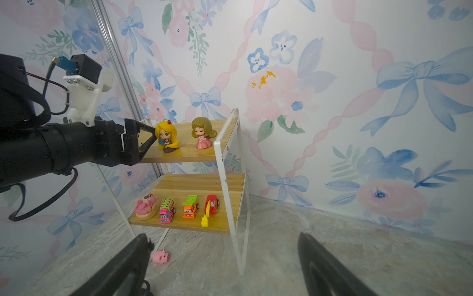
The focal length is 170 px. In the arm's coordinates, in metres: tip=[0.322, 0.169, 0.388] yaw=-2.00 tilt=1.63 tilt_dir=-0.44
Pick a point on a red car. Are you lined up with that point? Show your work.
Red car: at (212, 198)
Where the gripper would land, going straight down: below the picture
Offset right in the picture: about -0.051 m
Offset up in the picture: about 0.259 m
Picture right, in the arm's axes = (cos(yaw), sin(yaw)) = (cos(-2.00), sin(-2.00)) = (-0.416, -0.909)
Picture up, in the arm's axes = (-sin(yaw), cos(yaw)) = (0.909, -0.416)
Move = offset right * picture right + offset up * picture up = -0.051 * (-0.416, -0.909) + 0.259 * (0.909, -0.416) = (0.257, -0.061) m
Goal = tip + move = (0.322, 0.169) + (0.257, -0.061) = (0.579, 0.108) m
Distance to move = sqrt(0.257^2 + (-0.061)^2) = 0.264 m
Lined up (within 0.02 m)? 0.264 >= 0.02, so no
